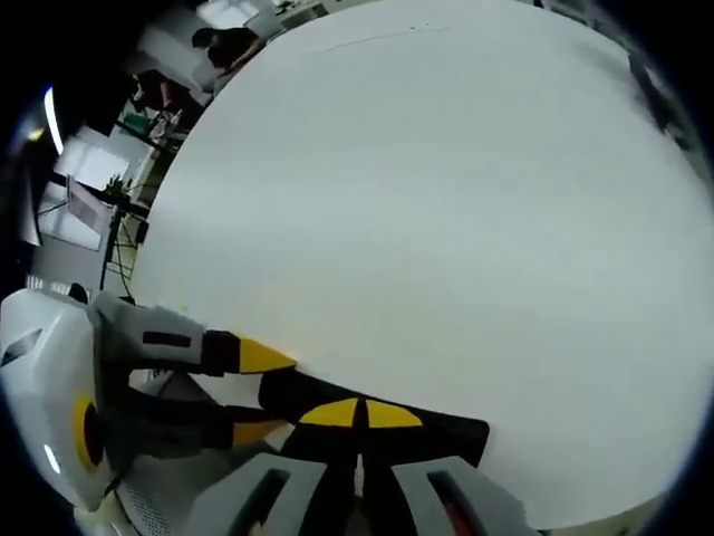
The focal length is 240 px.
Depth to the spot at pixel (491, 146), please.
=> Maybe 128 millimeters.
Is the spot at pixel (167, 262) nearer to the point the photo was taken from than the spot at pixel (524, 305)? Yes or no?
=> No
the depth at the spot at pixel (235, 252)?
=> Its depth is about 208 millimeters.
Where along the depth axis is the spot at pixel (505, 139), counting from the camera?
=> Roughly 124 millimeters from the viewpoint.
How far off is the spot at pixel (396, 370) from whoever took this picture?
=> It's 130 millimeters away.
